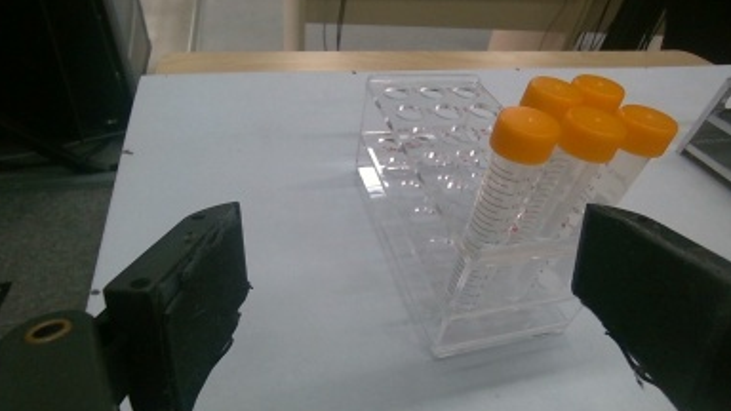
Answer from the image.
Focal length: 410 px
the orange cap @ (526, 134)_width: 0.020 m.
